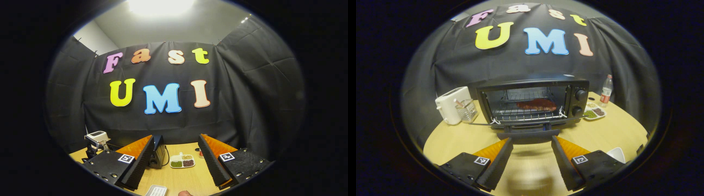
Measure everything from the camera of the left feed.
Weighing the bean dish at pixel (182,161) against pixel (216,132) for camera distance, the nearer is the bean dish at pixel (182,161).
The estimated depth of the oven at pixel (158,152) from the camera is 15.3 in.
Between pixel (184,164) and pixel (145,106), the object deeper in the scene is pixel (145,106).
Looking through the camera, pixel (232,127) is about 28.4 in away.
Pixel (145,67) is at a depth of 34.7 in.
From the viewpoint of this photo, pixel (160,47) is 36.8 in away.
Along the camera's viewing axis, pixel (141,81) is 33.8 in out.
